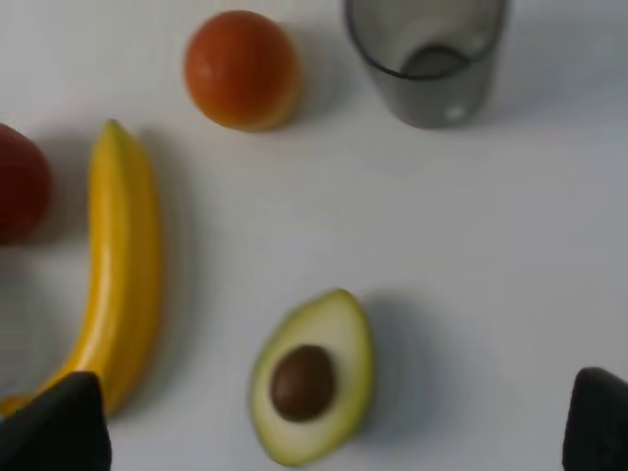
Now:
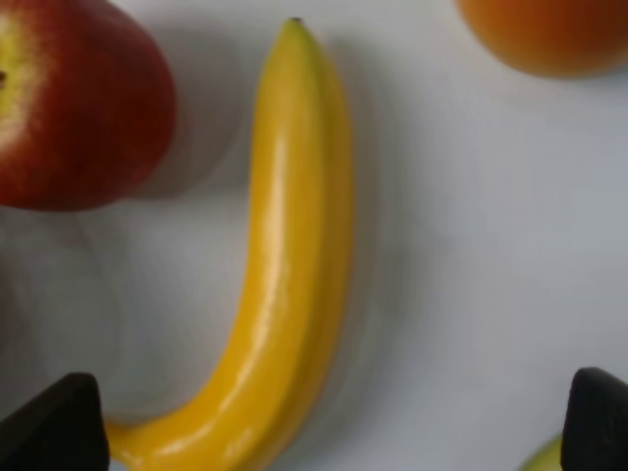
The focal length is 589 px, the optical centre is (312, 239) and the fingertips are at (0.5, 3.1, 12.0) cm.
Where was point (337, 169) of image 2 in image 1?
[137, 197]
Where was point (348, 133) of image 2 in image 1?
[147, 178]
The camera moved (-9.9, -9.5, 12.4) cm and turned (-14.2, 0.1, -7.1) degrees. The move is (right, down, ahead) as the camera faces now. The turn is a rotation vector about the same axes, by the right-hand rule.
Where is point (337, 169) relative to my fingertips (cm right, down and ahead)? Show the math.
Match in image 1: (137, 197)
Lens distortion: small
With the camera's turn undone = (137, 197) rotated by (14.2, -0.1, 7.1) degrees = (142, 22)
Disparity in x = 142 - 337 = -195 px
Pixels from centre = 142 - 312 = -170 px
Depth = (focal length * move right - pixels from centre * move ahead) / disparity = (589 * (-9.9) - (-170) * 12.4) / (-195) = (-5831.1 - (-2108)) / (-195) = -3723.1 / (-195) = 19.1 cm
Right of the camera = (x - centre x) * depth / focal length = (337 - 312) * 19.1 / 589 = 0.8 cm
Down from the camera = (y - centre y) * depth / focal length = (169 - 239) * 19.1 / 589 = -2.3 cm
From the fingertips = (right, down, depth) - fingertips = (0.8, -2.3, 19.1) - (0.5, 3.1, 12.0) = (0.3, -5.4, 7.1) cm
Between the fingers? no
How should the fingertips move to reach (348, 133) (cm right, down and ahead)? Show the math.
Match in image 1: (147, 178)
Lens distortion: small
With the camera's turn undone = (147, 178) rotated by (14.2, -0.1, 7.1) degrees = (154, 2)
Disparity in x = 154 - 348 = -194 px
Pixels from centre = 154 - 312 = -158 px
Depth = (focal length * move right - pixels from centre * move ahead) / disparity = (589 * (-9.9) - (-158) * 12.4) / (-194) = (-5831.1 - (-1959.2)) / (-194) = -3871.9 / (-194) = 20.0 cm
Right of the camera = (x - centre x) * depth / focal length = (348 - 312) * 20.0 / 589 = 1.2 cm
Down from the camera = (y - centre y) * depth / focal length = (133 - 239) * 20.0 / 589 = -3.6 cm
From the fingertips = (right, down, depth) - fingertips = (1.2, -3.6, 20.0) - (0.5, 3.1, 12.0) = (0.7, -6.7, 8.0) cm
Between the fingers? no
